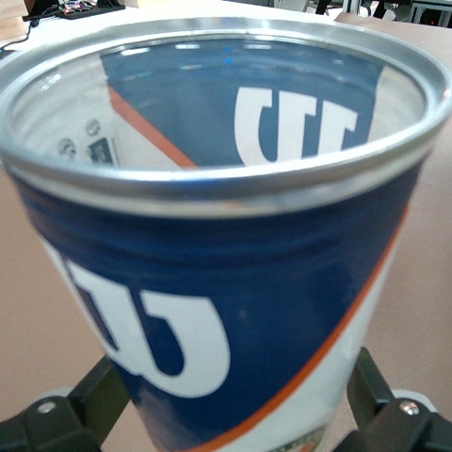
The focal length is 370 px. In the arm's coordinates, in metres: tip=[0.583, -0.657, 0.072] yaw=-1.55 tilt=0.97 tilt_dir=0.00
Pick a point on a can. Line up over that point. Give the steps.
Can: at (277, 204)
Going straight down, the gripper lands at: (243, 434)
Error right in the image ≈ 0.013 m
Error up in the image ≈ -0.021 m (measured parallel to the ground, though from here the point appears above the landing spot)
Image right, in the arm's axes = (cos(yaw), sin(yaw)) = (cos(-1.55), sin(-1.55)) = (0.021, -1.000)
Image up, in the arm's axes = (-sin(yaw), cos(yaw)) = (1.000, 0.021)
Move = error right · image right + error up · image up = 0.013 · (0.021, -1.000) + (-0.021) · (1.000, 0.021) = (-0.021, -0.013) m
Goal = tip + move = (0.583, -0.657) + (-0.021, -0.013) = (0.562, -0.670) m
Length of the move = √((-0.021)² + (-0.013)²) = 0.025 m
Lined up before moving (within 0.02 m)? 0.025 ≥ 0.02, so no
